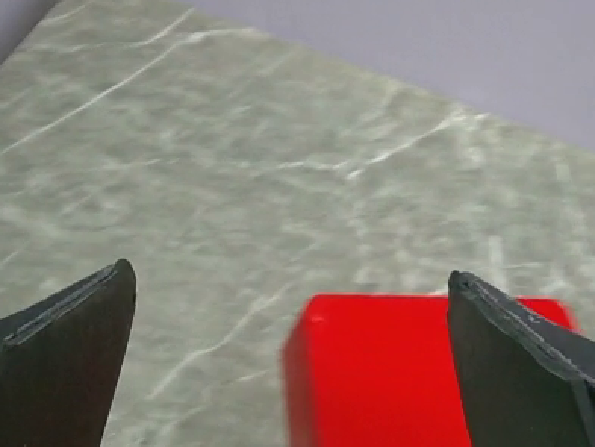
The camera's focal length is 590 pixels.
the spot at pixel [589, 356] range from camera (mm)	89
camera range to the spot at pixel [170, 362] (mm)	401
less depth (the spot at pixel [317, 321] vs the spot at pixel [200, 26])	spot at pixel [317, 321]
